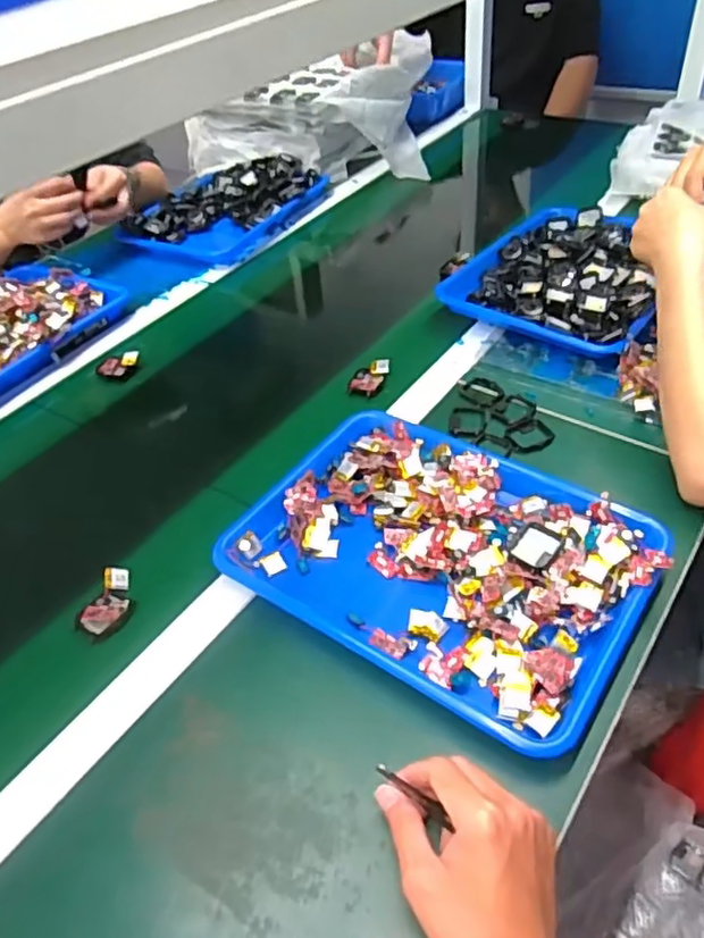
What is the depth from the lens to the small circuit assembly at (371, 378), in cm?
82.1
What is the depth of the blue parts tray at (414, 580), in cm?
60.8
